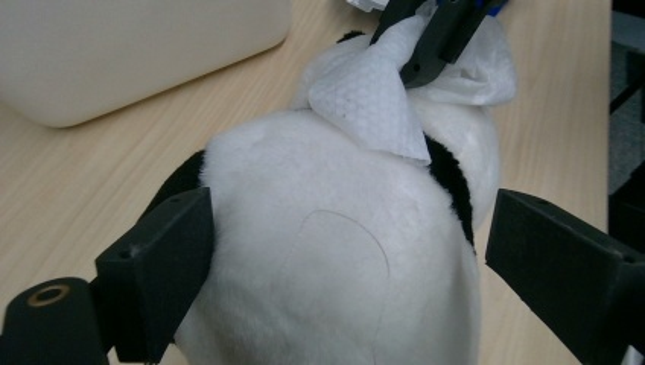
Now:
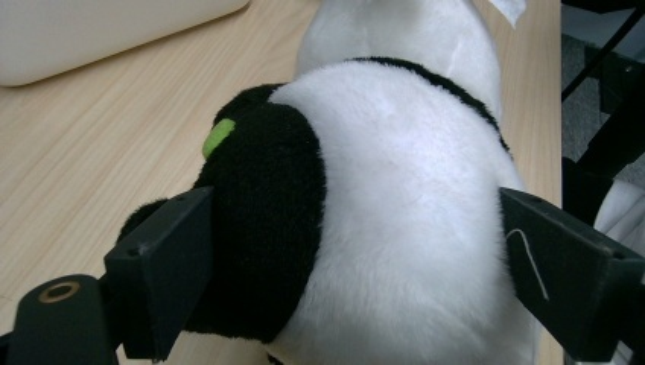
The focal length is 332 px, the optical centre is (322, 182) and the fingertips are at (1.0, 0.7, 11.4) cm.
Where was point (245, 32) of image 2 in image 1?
[281, 69]
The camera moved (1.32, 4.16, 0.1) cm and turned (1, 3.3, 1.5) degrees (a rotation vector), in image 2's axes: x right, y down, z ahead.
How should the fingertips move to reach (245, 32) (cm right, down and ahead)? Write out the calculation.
Same point in image 1: (281, 69)
Lens distortion: small
Corrected for the turn = (281, 69) rotated by (-1, -3.3, -1.5) degrees = (259, 76)
Shift in y = 76 − 32 = 44 px
Pixels from centre = 76 − 182 = -106 px
Depth = (focal length × move down − pixels from centre × move ahead) ÷ shift = (332 × 4.16 − (-106) × 0.1) ÷ 44 = (1381.12 − (-10.6)) ÷ 44 = 1391.72 ÷ 44 = 31.6 cm
Right of the camera = (x − centre x) × depth ÷ focal length = (245 − 322) × 31.6 ÷ 332 = -7.3 cm
Down from the camera = (y − centre y) × depth ÷ focal length = (32 − 182) × 31.6 ÷ 332 = -14.3 cm
From the fingertips = (right, down, depth) − fingertips = (-7.3, -14.3, 31.6) − (1.0, 0.7, 11.4) = (-8.3, -15.0, 20.2) cm
Would the fingertips close on that exact spot? no
